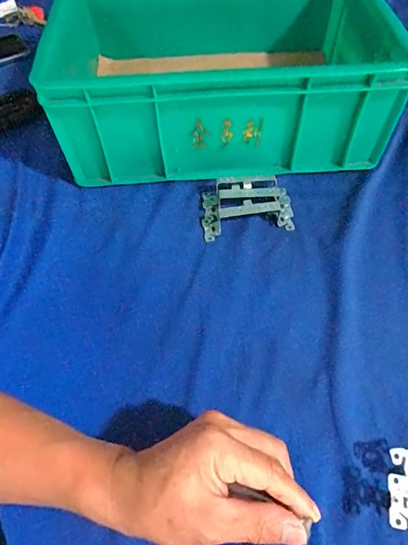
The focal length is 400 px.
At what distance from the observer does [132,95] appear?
40.3 centimetres

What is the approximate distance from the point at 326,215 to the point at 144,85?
251mm

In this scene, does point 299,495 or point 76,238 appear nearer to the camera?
point 299,495

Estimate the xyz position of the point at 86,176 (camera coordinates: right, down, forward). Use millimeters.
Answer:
(-147, -122, 504)

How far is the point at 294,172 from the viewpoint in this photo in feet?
1.65

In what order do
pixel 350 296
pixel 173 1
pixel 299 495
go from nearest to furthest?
pixel 299 495
pixel 350 296
pixel 173 1

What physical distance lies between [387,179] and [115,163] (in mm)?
341

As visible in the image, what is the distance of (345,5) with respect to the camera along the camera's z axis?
0.57 m

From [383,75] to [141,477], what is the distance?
428 millimetres

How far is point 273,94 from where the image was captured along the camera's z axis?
16.41 inches

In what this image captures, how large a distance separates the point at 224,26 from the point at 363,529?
67.6 centimetres

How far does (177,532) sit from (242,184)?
0.34 meters

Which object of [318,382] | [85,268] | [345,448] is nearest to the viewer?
[345,448]

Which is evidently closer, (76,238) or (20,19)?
(76,238)

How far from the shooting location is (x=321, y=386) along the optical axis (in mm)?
366

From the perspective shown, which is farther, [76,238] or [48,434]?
[76,238]

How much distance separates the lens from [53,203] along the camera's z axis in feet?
1.60

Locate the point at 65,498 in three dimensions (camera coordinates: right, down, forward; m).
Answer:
(-0.094, 0.153, 0.284)

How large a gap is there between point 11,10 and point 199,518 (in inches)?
33.98

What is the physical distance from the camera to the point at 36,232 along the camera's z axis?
1.550ft

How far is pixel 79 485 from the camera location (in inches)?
11.13

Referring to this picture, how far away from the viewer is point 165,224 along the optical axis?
47.1 cm

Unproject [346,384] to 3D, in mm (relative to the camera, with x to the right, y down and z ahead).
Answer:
(129, 101, 364)
